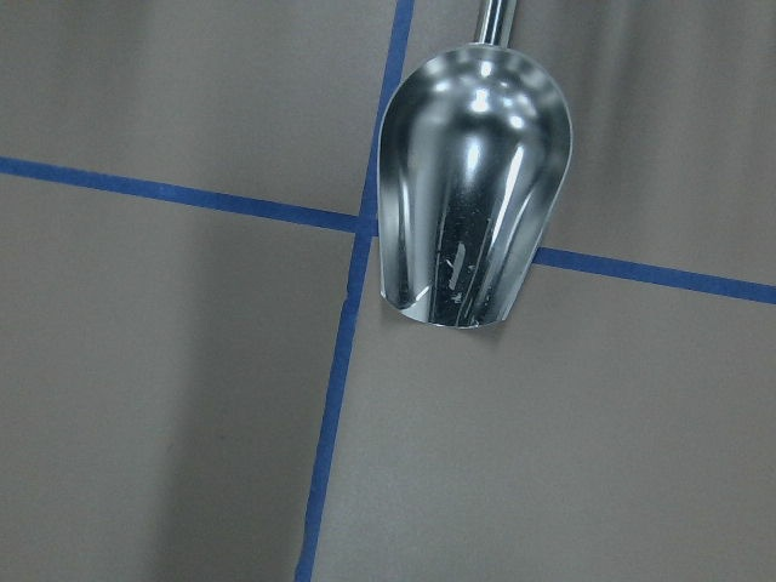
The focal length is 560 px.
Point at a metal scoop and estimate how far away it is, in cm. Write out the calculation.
Location: (472, 182)
Edges: (410, 318), (511, 49)
Span in the image = sqrt((511 - 410)^2 + (318 - 49)^2) = 287 px
True span ≈ 14.7 cm
Depth = focal length * true span / span in the image = 560 * 14.7 / 287 = 28.7 cm
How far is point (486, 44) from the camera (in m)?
0.28
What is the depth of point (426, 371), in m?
0.33
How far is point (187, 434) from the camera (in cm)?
33.8
